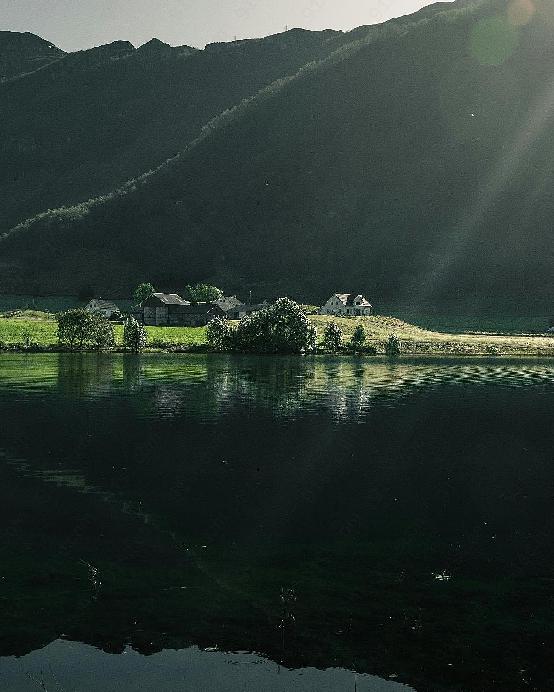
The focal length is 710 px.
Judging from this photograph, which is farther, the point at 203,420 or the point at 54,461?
the point at 203,420

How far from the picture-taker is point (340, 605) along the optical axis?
17.4 meters

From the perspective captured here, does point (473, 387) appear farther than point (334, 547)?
Yes

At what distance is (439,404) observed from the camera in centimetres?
5801

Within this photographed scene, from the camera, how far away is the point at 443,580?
19096 mm

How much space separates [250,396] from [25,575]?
4103 cm

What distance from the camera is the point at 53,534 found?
73.0 feet

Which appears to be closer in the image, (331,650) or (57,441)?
(331,650)

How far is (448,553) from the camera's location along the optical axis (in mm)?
21581

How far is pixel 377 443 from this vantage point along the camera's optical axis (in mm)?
39759

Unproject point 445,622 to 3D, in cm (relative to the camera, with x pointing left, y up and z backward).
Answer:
(-388, -637, -1646)

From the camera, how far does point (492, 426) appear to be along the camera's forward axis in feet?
155

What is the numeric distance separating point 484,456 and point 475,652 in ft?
75.8

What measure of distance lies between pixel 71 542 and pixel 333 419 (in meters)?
28.2

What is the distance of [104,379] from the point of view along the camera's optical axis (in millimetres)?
70915

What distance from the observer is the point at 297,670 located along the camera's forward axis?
14272 millimetres

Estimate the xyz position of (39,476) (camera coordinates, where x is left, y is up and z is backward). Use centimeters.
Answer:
(985, -544, -2961)

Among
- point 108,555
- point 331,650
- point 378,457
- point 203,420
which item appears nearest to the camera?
point 331,650

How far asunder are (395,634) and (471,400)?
47710mm

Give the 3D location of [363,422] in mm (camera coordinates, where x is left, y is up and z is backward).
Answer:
(-5715, -5079, -47035)

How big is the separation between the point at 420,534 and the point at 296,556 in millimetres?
4785

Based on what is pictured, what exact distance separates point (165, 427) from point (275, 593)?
25773 mm

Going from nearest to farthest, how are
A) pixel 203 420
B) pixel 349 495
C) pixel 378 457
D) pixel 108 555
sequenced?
1. pixel 108 555
2. pixel 349 495
3. pixel 378 457
4. pixel 203 420
